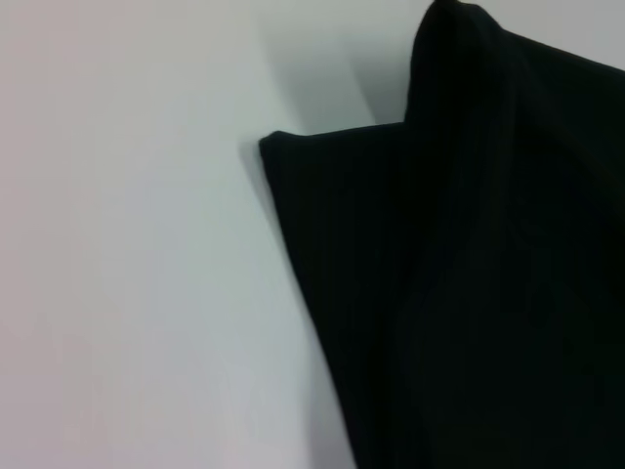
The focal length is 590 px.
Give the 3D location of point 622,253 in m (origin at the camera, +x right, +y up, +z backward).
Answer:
(0.134, -0.006, -0.254)

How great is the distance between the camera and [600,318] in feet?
0.814

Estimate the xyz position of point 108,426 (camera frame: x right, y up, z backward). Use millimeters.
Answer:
(-62, -59, -189)

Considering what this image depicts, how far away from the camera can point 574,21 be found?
36.6 cm

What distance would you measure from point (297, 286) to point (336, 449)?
0.061 meters

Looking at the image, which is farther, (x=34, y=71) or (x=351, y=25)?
(x=351, y=25)

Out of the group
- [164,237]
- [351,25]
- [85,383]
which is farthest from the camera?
[351,25]

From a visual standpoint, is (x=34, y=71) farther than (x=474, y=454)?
Yes

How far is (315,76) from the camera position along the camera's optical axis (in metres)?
0.285

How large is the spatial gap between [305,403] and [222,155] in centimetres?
10.6

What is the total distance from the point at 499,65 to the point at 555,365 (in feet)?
0.397

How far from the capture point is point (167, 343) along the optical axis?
207mm

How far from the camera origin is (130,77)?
10.02 inches

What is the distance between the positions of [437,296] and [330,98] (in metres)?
0.109

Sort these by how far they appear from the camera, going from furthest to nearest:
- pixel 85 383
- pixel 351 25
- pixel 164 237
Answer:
pixel 351 25 > pixel 164 237 > pixel 85 383

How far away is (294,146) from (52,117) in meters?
0.097

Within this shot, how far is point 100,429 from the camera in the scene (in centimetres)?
18.8

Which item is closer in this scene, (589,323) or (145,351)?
(145,351)

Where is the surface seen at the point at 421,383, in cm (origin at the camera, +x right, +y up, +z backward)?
(4.2, -5.2, -21.6)

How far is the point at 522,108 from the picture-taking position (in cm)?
26.0

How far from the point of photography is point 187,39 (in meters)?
0.273

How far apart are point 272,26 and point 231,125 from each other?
0.218 feet

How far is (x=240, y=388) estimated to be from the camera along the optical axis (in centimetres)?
20.7
